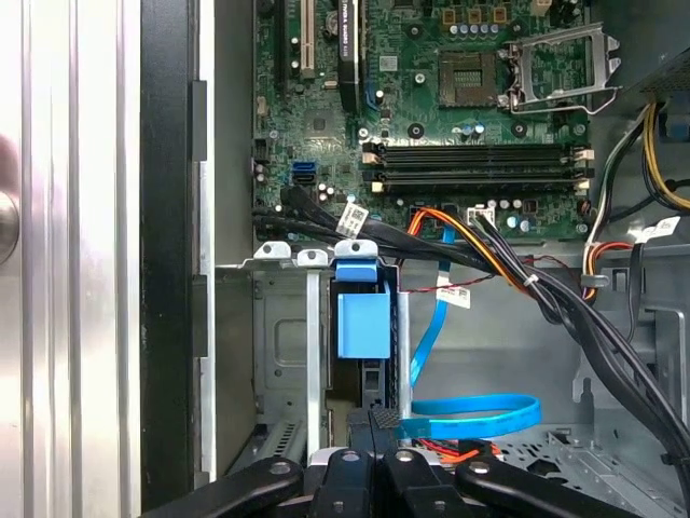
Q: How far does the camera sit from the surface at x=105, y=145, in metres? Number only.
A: 0.345
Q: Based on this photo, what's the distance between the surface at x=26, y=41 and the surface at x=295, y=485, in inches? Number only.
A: 16.6
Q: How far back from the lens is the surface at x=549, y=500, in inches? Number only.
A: 3.8
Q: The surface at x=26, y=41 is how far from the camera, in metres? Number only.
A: 0.349
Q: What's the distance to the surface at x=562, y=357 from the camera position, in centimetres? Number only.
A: 32.4
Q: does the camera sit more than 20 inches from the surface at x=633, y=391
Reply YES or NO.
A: NO.
